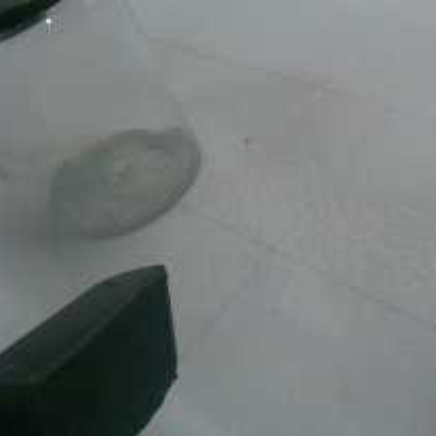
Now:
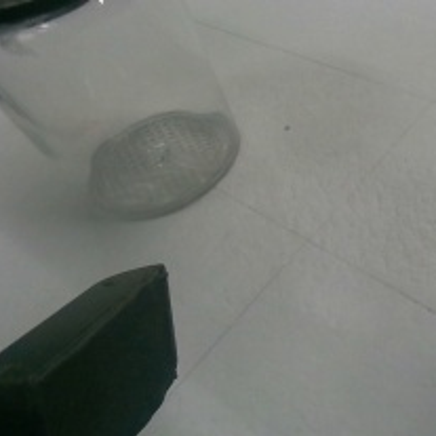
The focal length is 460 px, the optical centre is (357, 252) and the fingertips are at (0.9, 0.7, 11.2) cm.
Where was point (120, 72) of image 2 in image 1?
[72, 92]
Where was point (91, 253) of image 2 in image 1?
[53, 276]
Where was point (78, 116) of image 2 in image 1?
[34, 139]
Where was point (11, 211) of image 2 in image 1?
out of view
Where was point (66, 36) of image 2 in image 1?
[14, 59]
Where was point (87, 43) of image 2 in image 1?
[36, 64]
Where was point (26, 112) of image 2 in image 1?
out of view
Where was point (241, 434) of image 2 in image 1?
out of view
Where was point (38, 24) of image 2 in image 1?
out of view
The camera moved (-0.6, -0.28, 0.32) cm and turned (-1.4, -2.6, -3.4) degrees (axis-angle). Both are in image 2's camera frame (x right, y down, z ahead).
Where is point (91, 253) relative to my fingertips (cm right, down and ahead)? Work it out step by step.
Same point in image 1: (53, 276)
Lens distortion: small
Without the rotation = (53, 276) rotated by (1.4, 2.6, 3.4) degrees = (82, 247)
Shift in x = 82 - 91 = -9 px, too small to triangulate
Estimated depth ≈ 18.8 cm
Right of the camera = (x - centre x) * depth / focal length = (91 - 357) * 18.8 / 460 = -10.9 cm
Down from the camera = (y - centre y) * depth / focal length = (253 - 252) * 18.8 / 460 = 0.0 cm
Offset = (right, down, depth) - fingertips = (-10.9, 0.0, 18.8) - (0.9, 0.7, 11.2) = (-11.8, -0.7, 7.6) cm
If I closed now, would that point be between the fingertips? no
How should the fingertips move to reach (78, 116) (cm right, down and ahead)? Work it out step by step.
Same point in image 1: (34, 139)
Lens distortion: small, but the point shifts too little to triangulate reliably
Estimated depth ≈ 15.6 cm
Right of the camera = (x - centre x) * depth / focal length = (78 - 357) * 15.6 / 460 = -9.5 cm
Down from the camera = (y - centre y) * depth / focal length = (116 - 252) * 15.6 / 460 = -4.6 cm
Offset = (right, down, depth) - fingertips = (-9.5, -4.6, 15.6) - (0.9, 0.7, 11.2) = (-10.4, -5.3, 4.4) cm
If I closed now, would that point be between the fingertips? no
